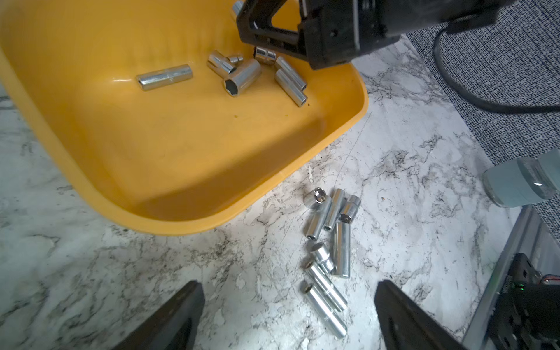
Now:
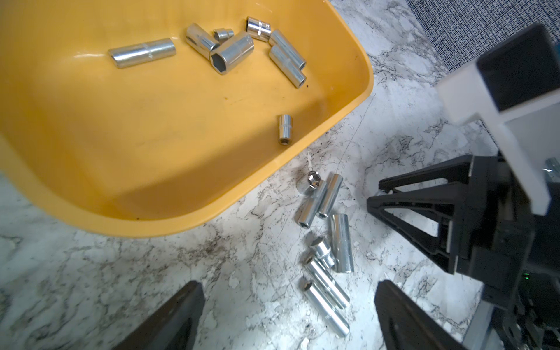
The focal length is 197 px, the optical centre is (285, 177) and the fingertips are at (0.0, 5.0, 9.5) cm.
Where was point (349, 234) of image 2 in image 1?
[348, 241]
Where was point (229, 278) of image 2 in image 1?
[237, 279]
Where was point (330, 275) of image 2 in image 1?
[329, 279]
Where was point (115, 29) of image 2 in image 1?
[142, 58]
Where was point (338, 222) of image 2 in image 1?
[339, 231]
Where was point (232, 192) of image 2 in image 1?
[241, 200]
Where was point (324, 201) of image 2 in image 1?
[329, 214]
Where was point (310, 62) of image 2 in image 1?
[311, 84]
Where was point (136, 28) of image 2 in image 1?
[160, 56]
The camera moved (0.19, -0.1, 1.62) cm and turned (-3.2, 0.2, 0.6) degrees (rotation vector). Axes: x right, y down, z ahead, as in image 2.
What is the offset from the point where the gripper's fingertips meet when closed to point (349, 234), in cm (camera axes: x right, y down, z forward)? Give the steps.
Match in image 1: (348, 241)
Lens distortion: small
With the camera's turn undone = (348, 241) rotated by (3.2, -0.2, -0.6) degrees = (347, 228)
Parallax in y = 228 - 234 = -6 px, too small to triangulate
Estimated depth ≈ 17.6 cm
Right of the camera ≈ 5.7 cm
Down from the camera ≈ 4.8 cm
Offset = (right, down, depth) - fingertips = (5.7, 4.8, 17.6) - (0.0, 5.0, 9.5) = (5.7, -0.2, 8.1) cm
Between the fingers? no
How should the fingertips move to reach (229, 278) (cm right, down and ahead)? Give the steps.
Match in image 1: (237, 279)
Lens distortion: small
With the camera's turn undone = (237, 279) rotated by (3.2, -0.2, -0.6) degrees = (239, 266)
Parallax in y = 266 - 278 = -12 px
Pixels from centre = 266 - 177 = 89 px
Depth = (focal length × move down - pixels from centre × move ahead) / parallax = (197 × (-0.1) - 89 × 1.62) / (-12) = (-19.7 - 144.18) / (-12) = -163.88 / (-12) = 13.7 cm
Right of the camera ≈ -3.9 cm
Down from the camera ≈ 6.6 cm
Offset = (right, down, depth) - fingertips = (-3.9, 6.6, 13.7) - (0.0, 5.0, 9.5) = (-3.9, 1.6, 4.2) cm
Between the fingers? no
